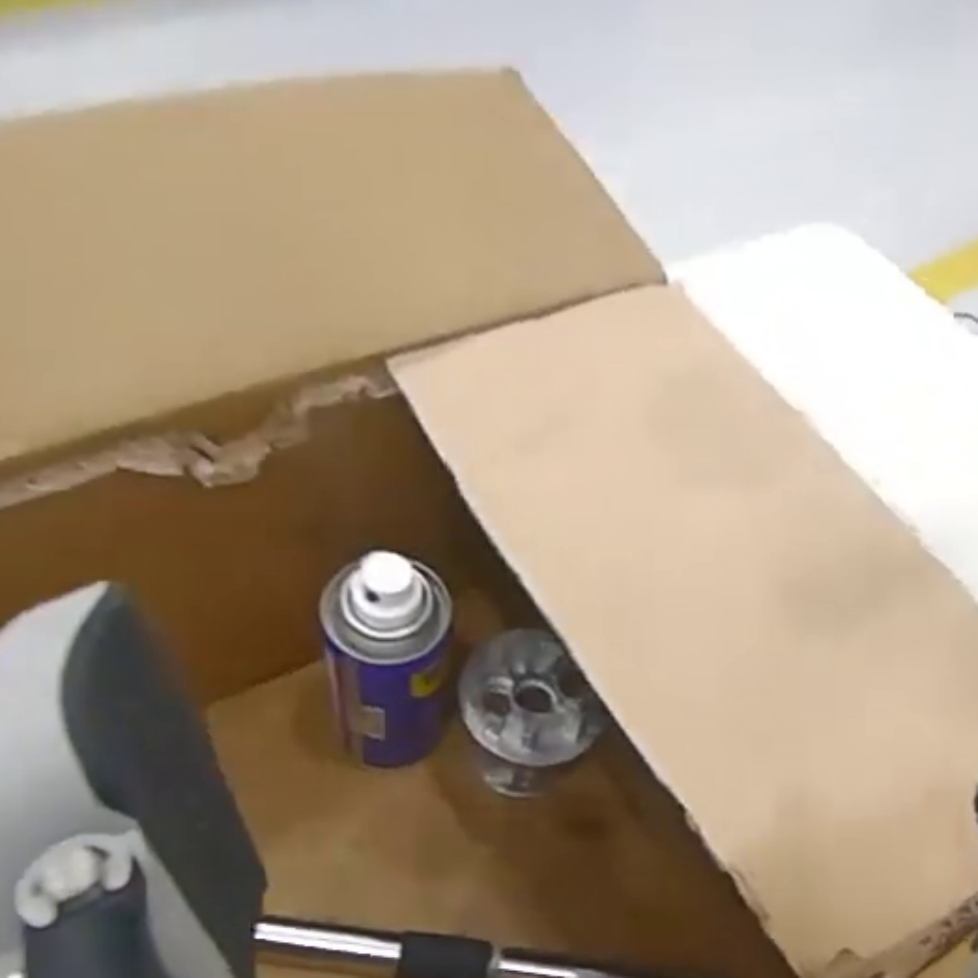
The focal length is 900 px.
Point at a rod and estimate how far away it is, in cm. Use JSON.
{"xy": [492, 967], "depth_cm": 31.8}
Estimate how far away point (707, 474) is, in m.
0.293
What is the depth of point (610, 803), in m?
0.380
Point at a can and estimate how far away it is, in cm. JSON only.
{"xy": [389, 668], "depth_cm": 29.8}
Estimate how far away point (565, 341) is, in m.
0.311
